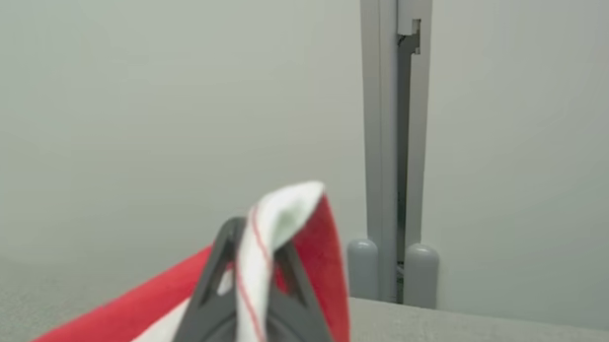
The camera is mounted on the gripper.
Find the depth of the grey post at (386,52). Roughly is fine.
Roughly 0.51 metres from the viewpoint.
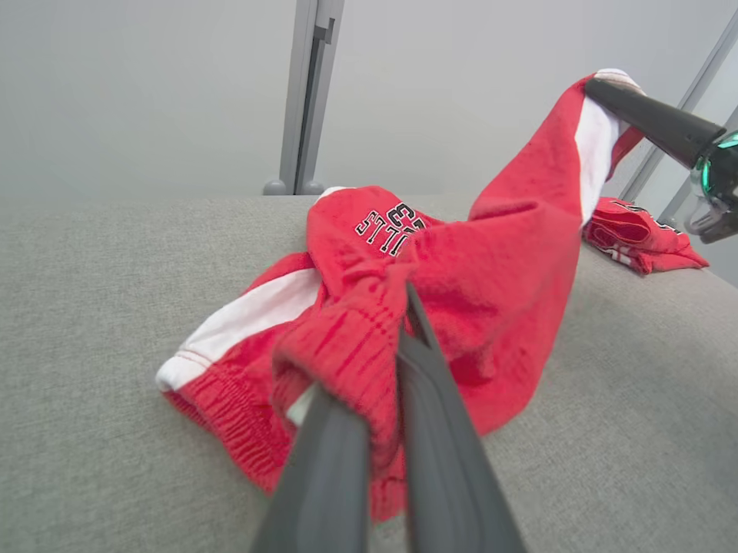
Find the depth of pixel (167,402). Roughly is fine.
Roughly 0.18 metres from the viewpoint.
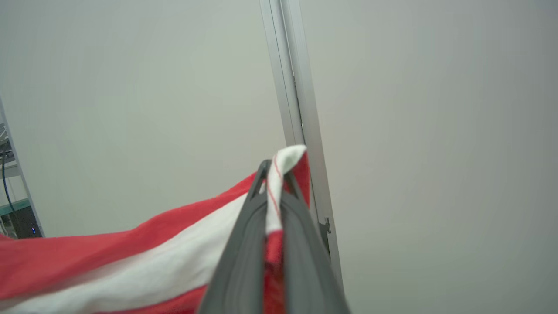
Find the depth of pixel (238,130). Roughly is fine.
Roughly 0.44 metres from the viewpoint.
